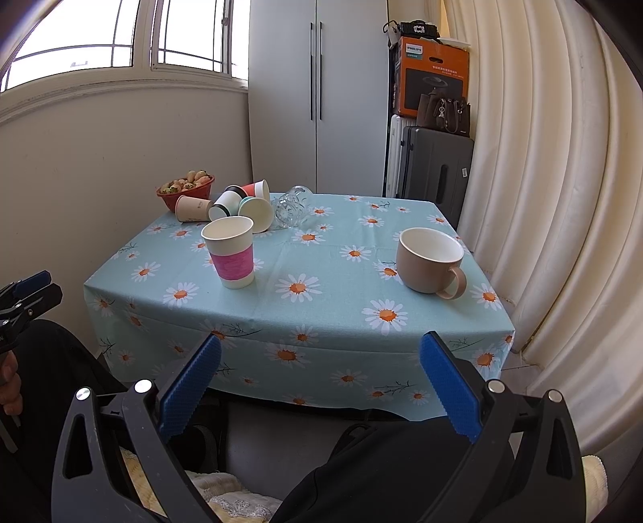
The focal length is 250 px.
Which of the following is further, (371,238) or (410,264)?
(371,238)

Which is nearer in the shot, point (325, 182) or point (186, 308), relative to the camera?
point (186, 308)

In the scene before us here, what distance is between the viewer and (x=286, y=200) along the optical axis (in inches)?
19.26

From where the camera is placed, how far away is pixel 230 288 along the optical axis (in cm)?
35.1

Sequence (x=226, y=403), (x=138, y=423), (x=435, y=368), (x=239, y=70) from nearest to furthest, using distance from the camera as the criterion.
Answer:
(x=138, y=423)
(x=435, y=368)
(x=226, y=403)
(x=239, y=70)

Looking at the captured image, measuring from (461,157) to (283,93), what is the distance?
1.233m

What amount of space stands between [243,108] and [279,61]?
44.2cm

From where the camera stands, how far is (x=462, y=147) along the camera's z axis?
102.3 cm

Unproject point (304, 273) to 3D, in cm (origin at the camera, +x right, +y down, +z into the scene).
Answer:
(-2.2, 0.9, 38.4)

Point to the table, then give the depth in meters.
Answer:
[305, 329], 0.296 meters

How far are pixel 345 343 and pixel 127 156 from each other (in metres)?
0.957

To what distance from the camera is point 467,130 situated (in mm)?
1015

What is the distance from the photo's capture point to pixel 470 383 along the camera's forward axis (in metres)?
0.068

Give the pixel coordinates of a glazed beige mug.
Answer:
(430, 259)

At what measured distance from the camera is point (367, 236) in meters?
0.482

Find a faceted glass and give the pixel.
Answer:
(291, 207)

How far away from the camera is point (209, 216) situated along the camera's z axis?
1.711 feet

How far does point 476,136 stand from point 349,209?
38.80 inches

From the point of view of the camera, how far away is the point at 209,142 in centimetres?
118.6

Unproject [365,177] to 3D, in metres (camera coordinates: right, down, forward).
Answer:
(0.339, -0.655, 1.697)
